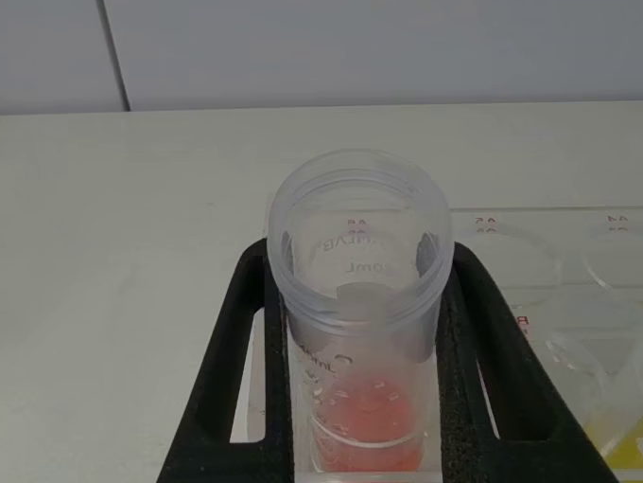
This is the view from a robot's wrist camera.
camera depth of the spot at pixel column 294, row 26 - 0.33 m
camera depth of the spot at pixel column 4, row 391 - 0.22 m
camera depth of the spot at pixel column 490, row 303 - 0.10 m
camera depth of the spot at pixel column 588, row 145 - 0.33 m
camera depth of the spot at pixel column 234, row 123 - 0.35 m
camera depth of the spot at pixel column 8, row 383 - 0.23 m
